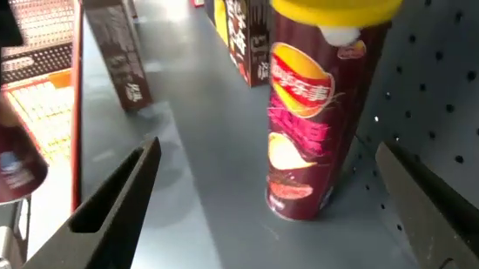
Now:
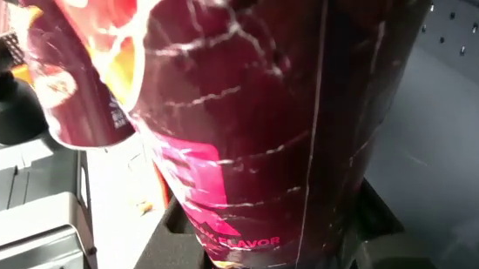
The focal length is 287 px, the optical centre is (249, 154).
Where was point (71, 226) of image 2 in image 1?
[4, 259]
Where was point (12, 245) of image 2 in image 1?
out of view
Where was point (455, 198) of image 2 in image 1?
[296, 264]
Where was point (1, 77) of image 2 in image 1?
out of view
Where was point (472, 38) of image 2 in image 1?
hidden
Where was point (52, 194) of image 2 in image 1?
out of view
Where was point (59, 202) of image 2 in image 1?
out of view
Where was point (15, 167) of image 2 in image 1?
out of view
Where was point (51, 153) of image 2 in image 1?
out of view
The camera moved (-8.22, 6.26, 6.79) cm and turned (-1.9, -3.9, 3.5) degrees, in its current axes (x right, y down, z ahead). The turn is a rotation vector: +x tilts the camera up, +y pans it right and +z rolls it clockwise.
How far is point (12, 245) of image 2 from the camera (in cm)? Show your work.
Same point in image 1: out of view, so can't triangulate
Estimated depth ≈ 33.8 cm
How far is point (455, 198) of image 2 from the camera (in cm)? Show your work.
Same point in image 1: (296, 264)
Lens distortion: small
Corrected for the turn = (296, 264) rotated by (1.9, 3.9, -3.5) degrees = (322, 251)
Shift in x = 322 - 455 = -133 px
Pixels from centre = 322 - 249 = 73 px
Depth = (focal length × move right - pixels from centre × move ahead) / shift = (287 × (-8.22) - 73 × 6.79) / (-133) = (-2359.14 - 495.67) / (-133) = -2854.81 / (-133) = 21.5 cm
